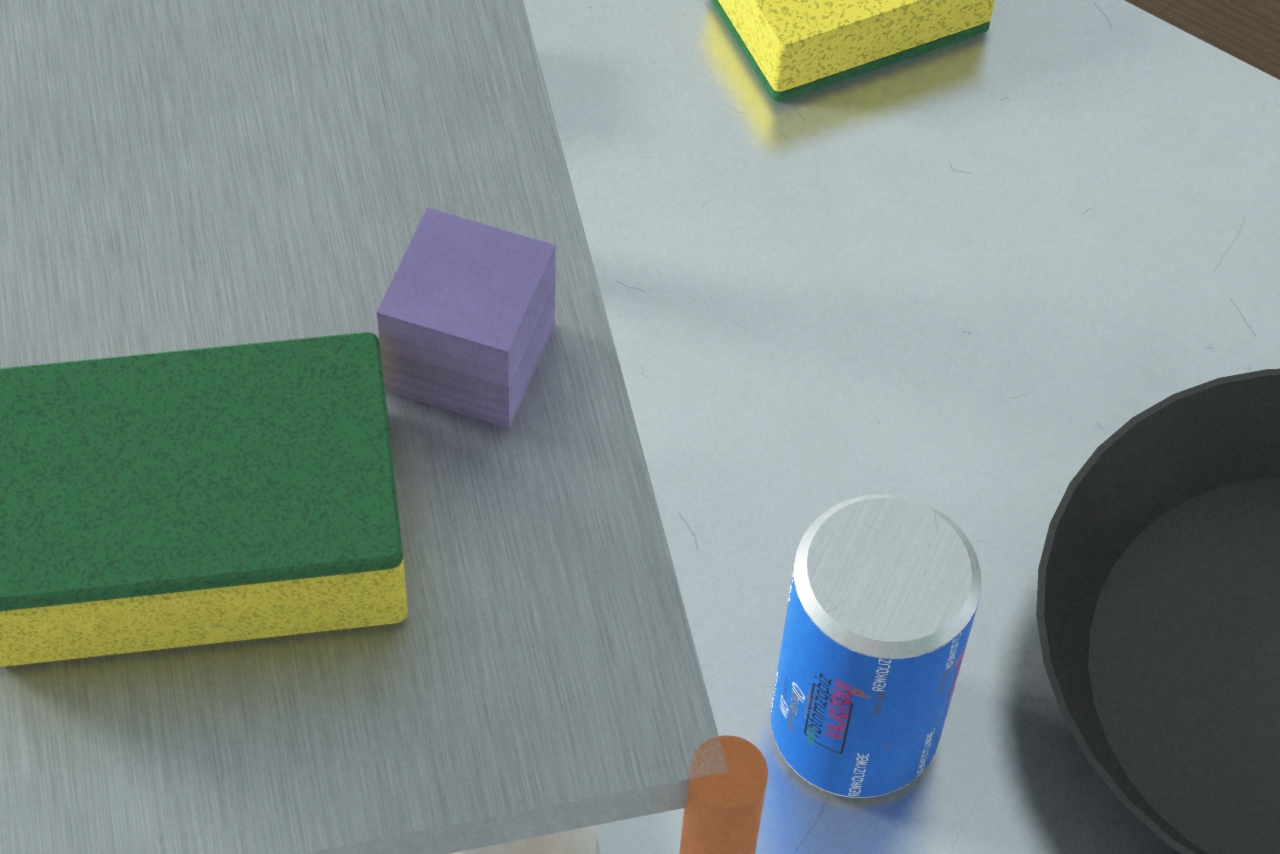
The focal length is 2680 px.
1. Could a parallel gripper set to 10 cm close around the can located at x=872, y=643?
yes
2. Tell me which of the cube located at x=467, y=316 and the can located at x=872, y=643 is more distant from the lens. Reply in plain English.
The more distant is the can.
